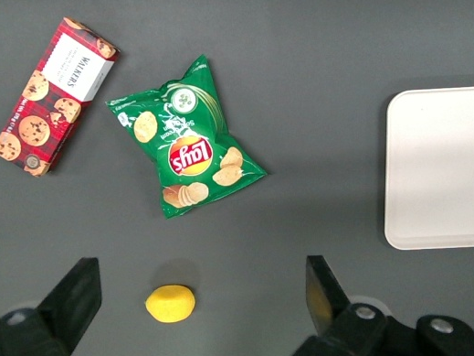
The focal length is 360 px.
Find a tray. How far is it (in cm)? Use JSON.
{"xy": [449, 136], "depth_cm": 54.5}
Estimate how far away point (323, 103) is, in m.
0.541
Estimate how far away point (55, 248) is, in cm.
58.2
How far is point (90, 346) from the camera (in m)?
0.619
